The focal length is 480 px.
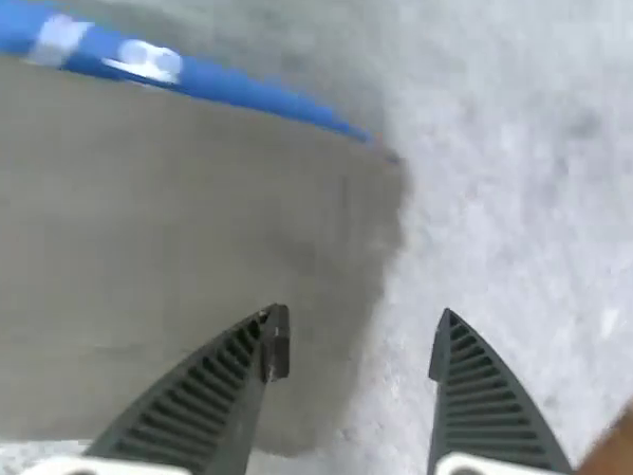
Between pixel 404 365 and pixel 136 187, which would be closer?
pixel 136 187

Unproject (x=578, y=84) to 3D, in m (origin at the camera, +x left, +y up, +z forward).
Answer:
(-0.111, 0.065, 0.206)

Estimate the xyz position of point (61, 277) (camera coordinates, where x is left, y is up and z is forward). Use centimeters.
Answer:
(10.3, -1.6, 19.3)

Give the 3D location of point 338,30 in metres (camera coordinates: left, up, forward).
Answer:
(-0.009, 0.088, 0.204)

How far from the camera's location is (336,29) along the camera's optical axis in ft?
0.669

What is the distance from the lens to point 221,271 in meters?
0.195

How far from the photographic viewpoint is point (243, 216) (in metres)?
0.191

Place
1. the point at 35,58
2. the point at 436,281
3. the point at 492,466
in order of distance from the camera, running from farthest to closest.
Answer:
1. the point at 436,281
2. the point at 35,58
3. the point at 492,466

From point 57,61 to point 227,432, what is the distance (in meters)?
0.166

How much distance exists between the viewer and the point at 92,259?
7.59 inches

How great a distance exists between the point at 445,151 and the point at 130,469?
182 millimetres

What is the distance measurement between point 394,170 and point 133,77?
116 millimetres

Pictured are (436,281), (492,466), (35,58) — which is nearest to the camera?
(492,466)

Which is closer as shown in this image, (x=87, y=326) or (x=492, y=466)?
(x=492, y=466)

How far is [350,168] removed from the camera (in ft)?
0.650

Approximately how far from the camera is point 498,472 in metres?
0.072

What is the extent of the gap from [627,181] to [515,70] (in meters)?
0.071

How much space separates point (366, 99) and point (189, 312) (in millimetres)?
118

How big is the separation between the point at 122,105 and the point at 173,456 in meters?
0.144

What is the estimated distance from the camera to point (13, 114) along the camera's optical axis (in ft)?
0.606

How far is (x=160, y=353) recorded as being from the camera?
7.87 inches

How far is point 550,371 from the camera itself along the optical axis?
0.783ft

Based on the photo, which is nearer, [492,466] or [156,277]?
[492,466]
